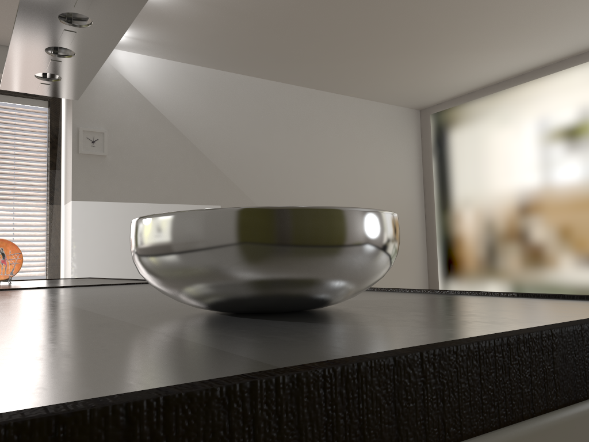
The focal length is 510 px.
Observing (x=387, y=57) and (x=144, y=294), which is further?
(x=387, y=57)

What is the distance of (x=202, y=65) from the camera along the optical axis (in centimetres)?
403

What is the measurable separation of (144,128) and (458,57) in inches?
97.2

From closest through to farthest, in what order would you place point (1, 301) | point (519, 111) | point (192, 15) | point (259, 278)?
1. point (259, 278)
2. point (1, 301)
3. point (192, 15)
4. point (519, 111)

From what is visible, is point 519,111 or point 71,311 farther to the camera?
point 519,111

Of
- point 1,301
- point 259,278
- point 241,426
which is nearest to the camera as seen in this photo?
point 241,426

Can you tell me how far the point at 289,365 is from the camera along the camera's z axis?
0.27 meters

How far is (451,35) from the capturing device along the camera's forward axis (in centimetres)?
360

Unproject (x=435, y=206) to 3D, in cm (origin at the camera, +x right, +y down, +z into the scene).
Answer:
(142, -15, 517)

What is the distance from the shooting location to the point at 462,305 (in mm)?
583

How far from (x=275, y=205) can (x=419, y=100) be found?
1.91 m

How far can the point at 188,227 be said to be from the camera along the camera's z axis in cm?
47

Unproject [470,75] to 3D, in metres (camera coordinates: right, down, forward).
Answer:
(1.52, -1.26, 4.41)

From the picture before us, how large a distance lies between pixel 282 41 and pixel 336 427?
3.66 metres

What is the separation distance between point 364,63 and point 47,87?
2537 millimetres

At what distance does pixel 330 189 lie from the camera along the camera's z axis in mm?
4647

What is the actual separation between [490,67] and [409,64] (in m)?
0.70

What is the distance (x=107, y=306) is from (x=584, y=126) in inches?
164

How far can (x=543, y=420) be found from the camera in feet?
1.10

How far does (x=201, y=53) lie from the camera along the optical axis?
3.78 m

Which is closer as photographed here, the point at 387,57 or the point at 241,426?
the point at 241,426

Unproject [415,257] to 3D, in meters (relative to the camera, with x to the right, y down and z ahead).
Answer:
(1.23, 0.37, 5.18)

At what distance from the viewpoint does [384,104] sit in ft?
16.8
